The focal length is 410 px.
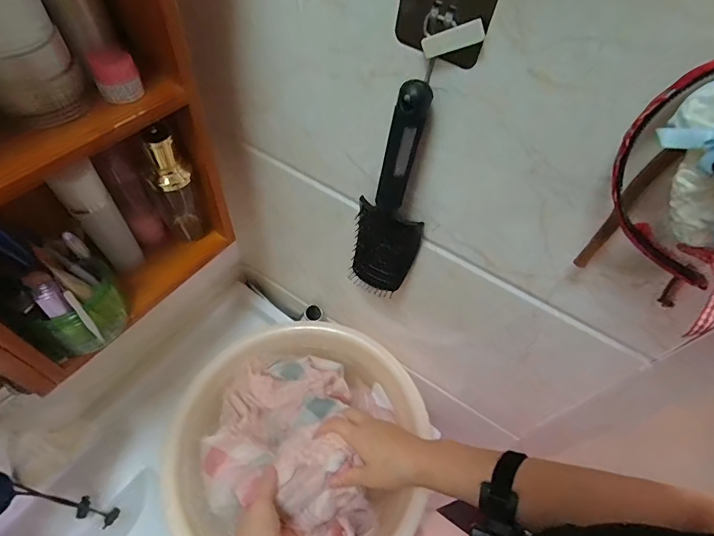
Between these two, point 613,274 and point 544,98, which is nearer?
point 544,98

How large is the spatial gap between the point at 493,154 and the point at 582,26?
10.3 cm

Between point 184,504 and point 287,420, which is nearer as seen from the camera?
point 184,504

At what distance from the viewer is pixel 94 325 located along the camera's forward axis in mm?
387

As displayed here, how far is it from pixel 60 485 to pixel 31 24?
0.583 metres

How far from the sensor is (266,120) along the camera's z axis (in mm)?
455

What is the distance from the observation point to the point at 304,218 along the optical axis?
552 millimetres

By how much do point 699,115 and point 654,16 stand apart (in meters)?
0.065

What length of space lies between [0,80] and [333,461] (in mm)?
479

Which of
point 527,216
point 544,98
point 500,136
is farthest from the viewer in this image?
point 527,216

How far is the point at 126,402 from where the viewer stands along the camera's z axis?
2.184 feet

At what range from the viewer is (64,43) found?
0.979ft

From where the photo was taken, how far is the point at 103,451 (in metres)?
0.624

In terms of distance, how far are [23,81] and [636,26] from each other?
15.61 inches

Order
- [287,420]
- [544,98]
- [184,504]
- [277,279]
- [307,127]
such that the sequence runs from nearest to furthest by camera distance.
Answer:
[544,98] < [307,127] < [184,504] < [287,420] < [277,279]

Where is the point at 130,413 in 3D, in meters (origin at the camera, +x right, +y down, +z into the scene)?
(-0.374, 0.240, 0.668)

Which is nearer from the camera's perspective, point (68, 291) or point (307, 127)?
point (68, 291)

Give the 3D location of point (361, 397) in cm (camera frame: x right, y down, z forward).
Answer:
(0.6, 20.8, 65.3)

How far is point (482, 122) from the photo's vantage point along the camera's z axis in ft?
1.023

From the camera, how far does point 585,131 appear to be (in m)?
0.274

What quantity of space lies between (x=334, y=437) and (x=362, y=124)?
14.60 inches

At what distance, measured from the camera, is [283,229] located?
0.601 meters

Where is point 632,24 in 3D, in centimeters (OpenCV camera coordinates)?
(15.3, -13.5, 22.5)
